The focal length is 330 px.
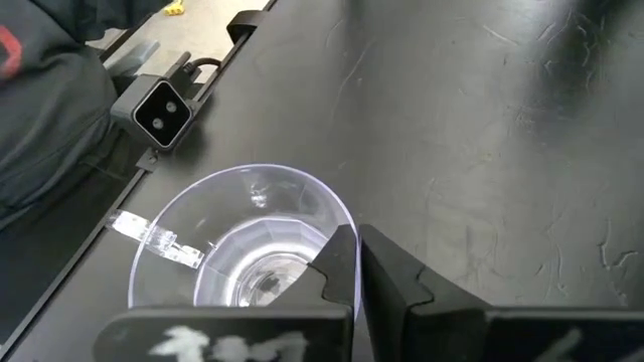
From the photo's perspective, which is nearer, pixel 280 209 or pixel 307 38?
pixel 280 209

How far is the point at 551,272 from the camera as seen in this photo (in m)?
0.193

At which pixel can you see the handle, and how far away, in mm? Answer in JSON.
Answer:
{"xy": [151, 236], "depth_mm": 124}

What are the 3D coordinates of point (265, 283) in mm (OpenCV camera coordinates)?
(-27, 45, 147)

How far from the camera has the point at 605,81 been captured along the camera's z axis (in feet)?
0.807

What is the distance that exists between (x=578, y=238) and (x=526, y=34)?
0.598 ft

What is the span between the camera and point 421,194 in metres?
0.227

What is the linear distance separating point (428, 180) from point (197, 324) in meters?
0.215

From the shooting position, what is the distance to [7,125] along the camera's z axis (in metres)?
0.443

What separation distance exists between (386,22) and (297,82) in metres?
0.107

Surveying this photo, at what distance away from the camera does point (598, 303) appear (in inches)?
7.09

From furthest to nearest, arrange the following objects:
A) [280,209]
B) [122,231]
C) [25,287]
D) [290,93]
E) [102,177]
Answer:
[102,177] > [25,287] > [290,93] > [122,231] > [280,209]

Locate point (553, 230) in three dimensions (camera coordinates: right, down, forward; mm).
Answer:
(142, 30, 202)

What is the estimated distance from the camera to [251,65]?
310mm

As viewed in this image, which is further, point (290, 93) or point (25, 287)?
point (25, 287)

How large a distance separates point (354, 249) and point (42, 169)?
601mm

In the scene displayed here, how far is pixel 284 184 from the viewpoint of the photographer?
136 mm

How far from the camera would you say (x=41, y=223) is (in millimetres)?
515
